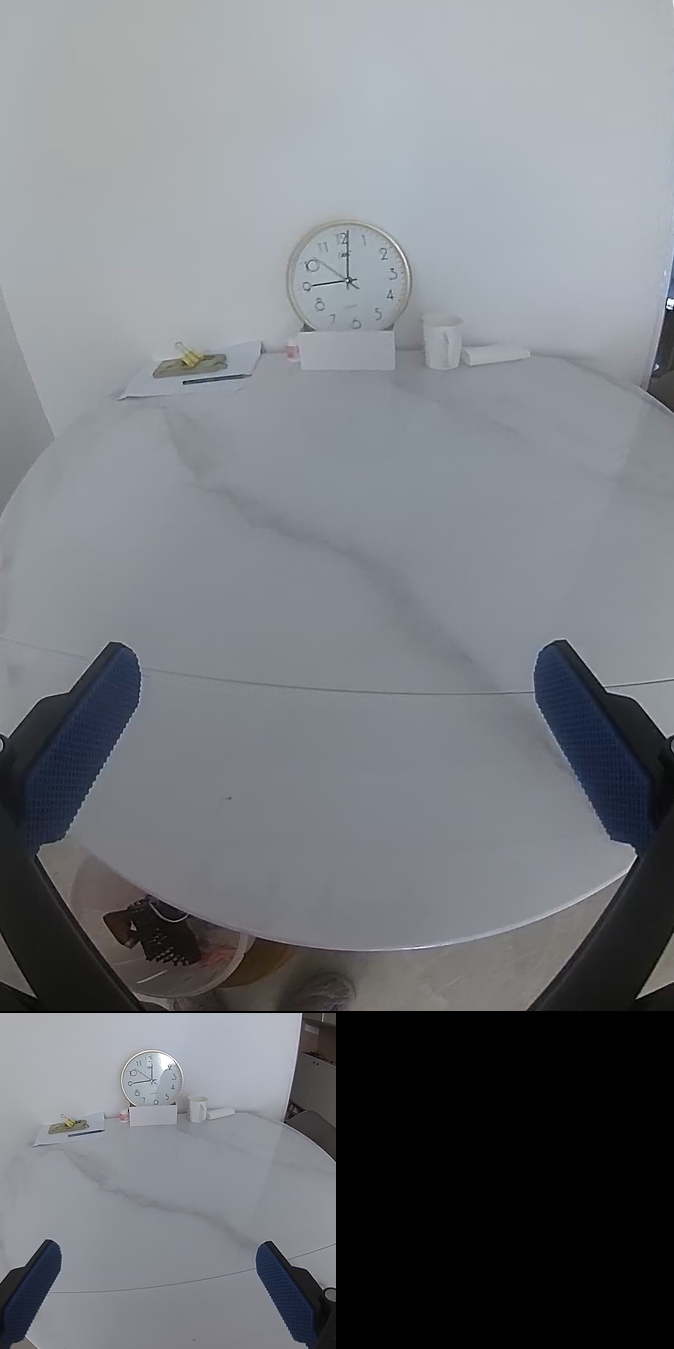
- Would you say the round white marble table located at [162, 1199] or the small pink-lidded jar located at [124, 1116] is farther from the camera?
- The small pink-lidded jar.
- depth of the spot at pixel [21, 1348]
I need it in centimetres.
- 82.8 centimeters.
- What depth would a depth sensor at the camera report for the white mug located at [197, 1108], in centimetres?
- 94.7 centimeters.
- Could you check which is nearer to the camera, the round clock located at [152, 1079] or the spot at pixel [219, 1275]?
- The spot at pixel [219, 1275].
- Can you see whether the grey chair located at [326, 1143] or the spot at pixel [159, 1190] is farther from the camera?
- The grey chair located at [326, 1143].
